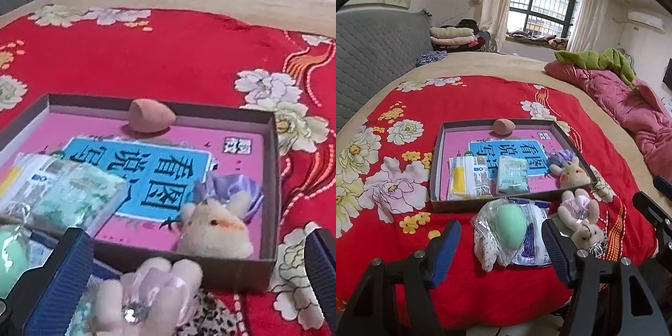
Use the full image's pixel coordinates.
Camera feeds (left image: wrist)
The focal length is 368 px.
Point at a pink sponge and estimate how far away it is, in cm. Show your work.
Pixel: (151, 114)
Endpoints: (128, 116), (176, 116)
Size in pixels = 176 - 128 = 48 px
Real size ≈ 5.6 cm
Depth = focal length * real size / size in pixels = 368 * 5.6 / 48 = 42.9 cm
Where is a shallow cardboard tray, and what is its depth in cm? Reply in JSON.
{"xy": [267, 198], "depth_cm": 33.3}
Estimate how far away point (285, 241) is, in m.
0.293
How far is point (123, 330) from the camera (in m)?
0.181
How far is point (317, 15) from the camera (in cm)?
92.2
